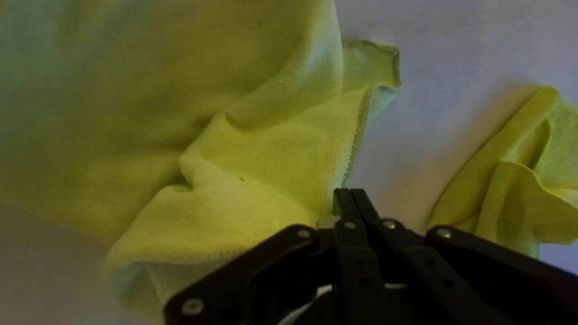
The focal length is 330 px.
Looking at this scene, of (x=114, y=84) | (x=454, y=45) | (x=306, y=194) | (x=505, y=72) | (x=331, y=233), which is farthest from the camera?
(x=505, y=72)

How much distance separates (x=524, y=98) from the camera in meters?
0.33

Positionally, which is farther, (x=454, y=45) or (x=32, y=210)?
(x=454, y=45)

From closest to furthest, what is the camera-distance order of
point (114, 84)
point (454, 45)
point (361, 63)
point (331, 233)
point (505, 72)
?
point (331, 233)
point (114, 84)
point (361, 63)
point (454, 45)
point (505, 72)

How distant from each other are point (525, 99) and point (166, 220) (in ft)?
1.15

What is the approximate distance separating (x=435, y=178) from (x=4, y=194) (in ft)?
1.18

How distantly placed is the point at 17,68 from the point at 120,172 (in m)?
0.08

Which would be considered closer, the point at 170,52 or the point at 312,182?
the point at 312,182

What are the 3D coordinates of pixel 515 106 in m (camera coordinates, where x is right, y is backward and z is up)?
(0.223, -0.329, 0.058)

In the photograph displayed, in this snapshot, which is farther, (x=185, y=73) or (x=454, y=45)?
(x=454, y=45)

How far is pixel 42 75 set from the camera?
0.20 metres

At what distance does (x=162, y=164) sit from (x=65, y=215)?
7.7 cm

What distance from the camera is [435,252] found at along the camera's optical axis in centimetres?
10.2

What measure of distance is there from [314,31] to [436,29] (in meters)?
0.12

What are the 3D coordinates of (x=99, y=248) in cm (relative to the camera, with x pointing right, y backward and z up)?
(-14.7, -25.6, -6.5)

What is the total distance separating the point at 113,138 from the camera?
22.3cm

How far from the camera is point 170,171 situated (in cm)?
24.0

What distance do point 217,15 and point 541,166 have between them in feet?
1.16

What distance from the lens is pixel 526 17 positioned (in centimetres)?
28.6

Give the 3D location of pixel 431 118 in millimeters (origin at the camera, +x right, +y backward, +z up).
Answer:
(129, -303, 42)

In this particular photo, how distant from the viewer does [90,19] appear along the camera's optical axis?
19.1 centimetres

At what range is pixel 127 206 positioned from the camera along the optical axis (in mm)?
243

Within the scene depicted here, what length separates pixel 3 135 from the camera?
0.20 meters
